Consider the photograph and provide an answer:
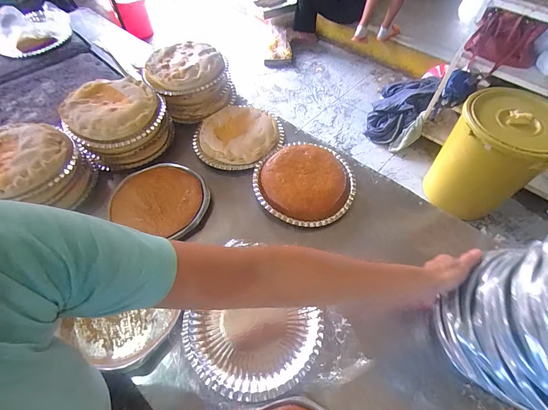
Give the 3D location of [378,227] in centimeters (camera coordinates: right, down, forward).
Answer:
(21.1, 4.5, 58.2)

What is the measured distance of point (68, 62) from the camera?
2.992ft

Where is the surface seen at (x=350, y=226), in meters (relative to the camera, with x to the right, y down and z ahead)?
(0.155, 0.043, 0.585)

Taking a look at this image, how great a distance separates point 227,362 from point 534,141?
4.653 ft

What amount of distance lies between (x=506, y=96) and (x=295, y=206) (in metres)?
1.34

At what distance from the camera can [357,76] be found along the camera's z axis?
2.24 meters

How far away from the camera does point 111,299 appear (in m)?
0.22

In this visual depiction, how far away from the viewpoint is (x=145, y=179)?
0.63m

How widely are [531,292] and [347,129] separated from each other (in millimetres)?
1783

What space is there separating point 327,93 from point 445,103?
0.84 meters

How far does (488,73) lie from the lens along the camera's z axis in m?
1.38

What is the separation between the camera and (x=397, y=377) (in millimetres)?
453

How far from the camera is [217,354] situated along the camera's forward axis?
454 mm

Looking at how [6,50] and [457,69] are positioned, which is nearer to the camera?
[6,50]

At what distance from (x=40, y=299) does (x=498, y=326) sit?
459mm

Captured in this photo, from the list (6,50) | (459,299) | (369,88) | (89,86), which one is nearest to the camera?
(459,299)

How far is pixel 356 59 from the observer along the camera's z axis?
94.28 inches

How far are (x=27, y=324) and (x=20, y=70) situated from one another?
3.574 feet

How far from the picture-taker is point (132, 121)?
0.64 m

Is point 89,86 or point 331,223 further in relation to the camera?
point 89,86

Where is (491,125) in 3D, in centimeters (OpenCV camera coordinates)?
(95.8, -35.1, 126.9)

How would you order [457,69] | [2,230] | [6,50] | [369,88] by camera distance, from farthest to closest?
[369,88], [457,69], [6,50], [2,230]
